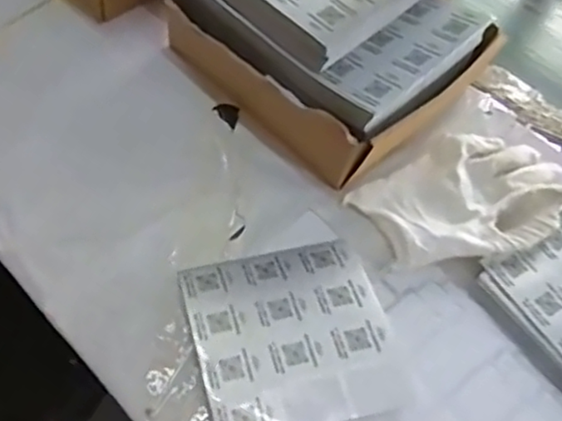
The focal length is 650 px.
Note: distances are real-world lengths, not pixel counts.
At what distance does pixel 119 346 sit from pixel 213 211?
0.425 feet

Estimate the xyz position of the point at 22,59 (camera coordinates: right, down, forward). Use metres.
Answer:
(-0.228, -0.134, 0.547)

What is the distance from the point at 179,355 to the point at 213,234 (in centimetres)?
10.0

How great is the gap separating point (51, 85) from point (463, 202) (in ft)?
1.144

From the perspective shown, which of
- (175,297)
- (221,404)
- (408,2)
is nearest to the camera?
(221,404)

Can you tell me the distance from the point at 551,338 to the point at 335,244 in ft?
0.517

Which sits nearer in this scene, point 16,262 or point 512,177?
point 16,262

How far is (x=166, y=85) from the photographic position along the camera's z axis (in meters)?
0.559

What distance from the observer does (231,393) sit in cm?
42.2

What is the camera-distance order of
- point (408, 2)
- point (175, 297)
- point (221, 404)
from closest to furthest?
point (221, 404)
point (175, 297)
point (408, 2)

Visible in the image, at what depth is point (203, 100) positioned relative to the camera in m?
0.560

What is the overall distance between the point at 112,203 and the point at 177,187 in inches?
2.10

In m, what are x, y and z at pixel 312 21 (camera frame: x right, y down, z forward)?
(0.020, -0.133, 0.466)

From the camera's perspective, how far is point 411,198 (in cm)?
52.1

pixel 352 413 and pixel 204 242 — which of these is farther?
pixel 204 242

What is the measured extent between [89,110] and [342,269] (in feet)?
0.799

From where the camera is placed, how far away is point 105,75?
550mm

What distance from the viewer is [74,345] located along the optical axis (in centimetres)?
43.1

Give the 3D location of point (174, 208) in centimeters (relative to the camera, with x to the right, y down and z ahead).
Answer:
(-8.5, -0.1, 50.0)

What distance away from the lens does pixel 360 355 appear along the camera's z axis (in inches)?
17.50

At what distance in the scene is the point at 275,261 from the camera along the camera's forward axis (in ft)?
1.593

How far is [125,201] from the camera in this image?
0.494 metres
